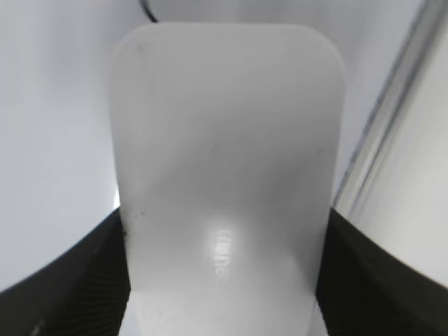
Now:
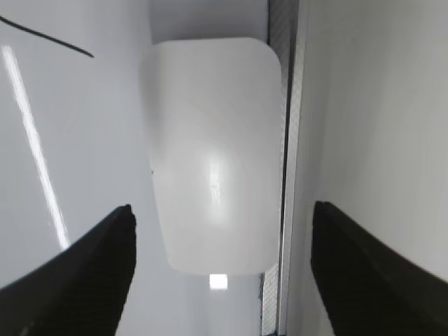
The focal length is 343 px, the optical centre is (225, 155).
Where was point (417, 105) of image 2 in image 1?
out of view
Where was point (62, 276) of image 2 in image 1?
on the gripper
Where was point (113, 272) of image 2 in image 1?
on the gripper
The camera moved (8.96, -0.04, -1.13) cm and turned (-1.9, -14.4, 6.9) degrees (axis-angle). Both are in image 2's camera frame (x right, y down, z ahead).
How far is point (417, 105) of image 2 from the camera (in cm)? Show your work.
Match in image 1: out of view, so can't triangulate
Depth: about 18.8 cm
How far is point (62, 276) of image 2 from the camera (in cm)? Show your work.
Match in image 1: it moves with the camera, so can't triangulate
Depth: about 7.6 cm
